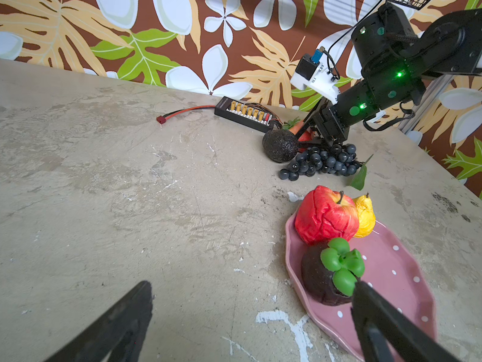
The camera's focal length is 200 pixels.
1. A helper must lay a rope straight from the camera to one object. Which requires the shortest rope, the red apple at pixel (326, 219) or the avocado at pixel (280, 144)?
The red apple.
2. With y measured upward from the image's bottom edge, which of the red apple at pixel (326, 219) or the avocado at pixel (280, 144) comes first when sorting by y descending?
The avocado.
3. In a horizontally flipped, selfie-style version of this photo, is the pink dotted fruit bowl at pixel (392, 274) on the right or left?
Left.
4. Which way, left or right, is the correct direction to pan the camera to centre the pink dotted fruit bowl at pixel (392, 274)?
Right.
